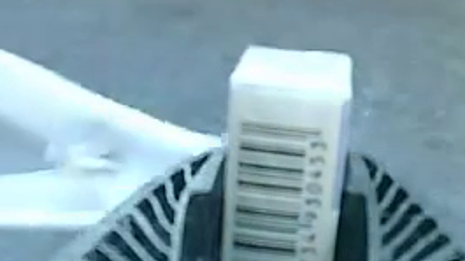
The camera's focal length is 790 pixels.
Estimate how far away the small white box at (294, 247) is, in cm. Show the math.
True span ≈ 1.7 cm
Edge pixels: (222, 243), (334, 250)
Apparent span = sqrt((334 - 222)^2 + (250 - 243)^2) = 112 px
Depth = focal length * true span / apparent span = 790 * 1.7 / 112 = 12.0 cm
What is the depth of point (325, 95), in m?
0.116
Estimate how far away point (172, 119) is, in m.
0.384
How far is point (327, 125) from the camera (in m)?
0.116
